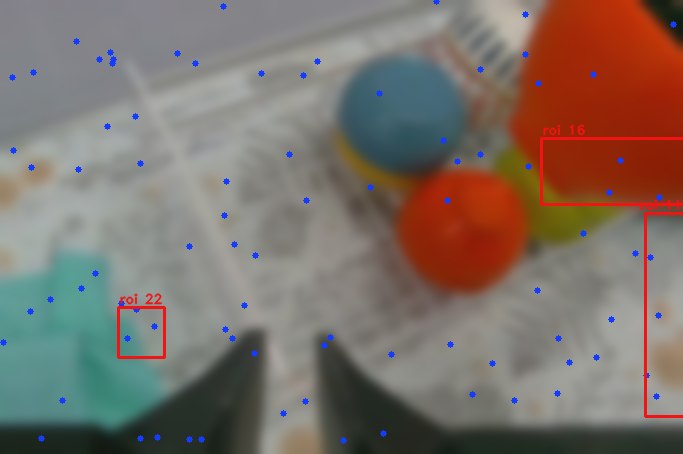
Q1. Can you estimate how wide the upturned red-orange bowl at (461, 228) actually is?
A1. roughly 10.4cm

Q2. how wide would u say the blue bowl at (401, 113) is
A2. roughly 10.9cm

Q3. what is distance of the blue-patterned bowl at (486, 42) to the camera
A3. roughly 43.1cm

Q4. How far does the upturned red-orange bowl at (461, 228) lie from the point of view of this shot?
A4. roughly 38.1cm

